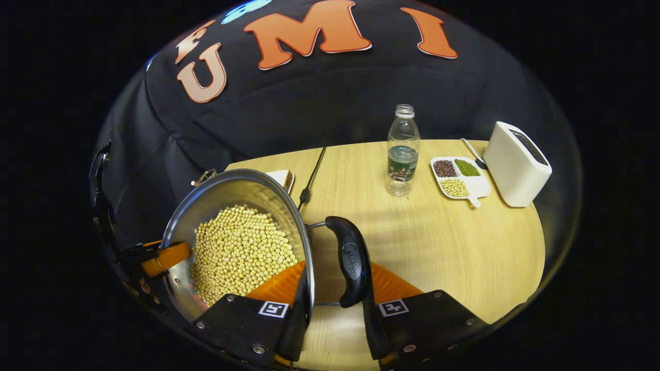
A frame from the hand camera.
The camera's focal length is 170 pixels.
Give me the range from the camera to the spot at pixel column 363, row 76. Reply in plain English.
Measured from the camera, the spot at pixel column 363, row 76 is 37.5 centimeters away.
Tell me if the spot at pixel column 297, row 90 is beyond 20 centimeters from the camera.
yes
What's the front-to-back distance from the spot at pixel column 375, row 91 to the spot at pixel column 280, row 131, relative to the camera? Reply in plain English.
The spot at pixel column 280, row 131 is more remote from the camera than the spot at pixel column 375, row 91 by 14.1 centimeters.
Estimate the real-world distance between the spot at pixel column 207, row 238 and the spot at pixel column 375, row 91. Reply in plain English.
A string stretched from the spot at pixel column 207, row 238 to the spot at pixel column 375, row 91 would measure 61.8 centimeters.
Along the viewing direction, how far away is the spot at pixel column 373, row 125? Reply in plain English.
The estimated depth of the spot at pixel column 373, row 125 from the camera is 53.8 centimeters.
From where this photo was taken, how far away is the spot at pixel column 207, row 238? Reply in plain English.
In this image, the depth of the spot at pixel column 207, row 238 is roughly 21.6 centimeters.
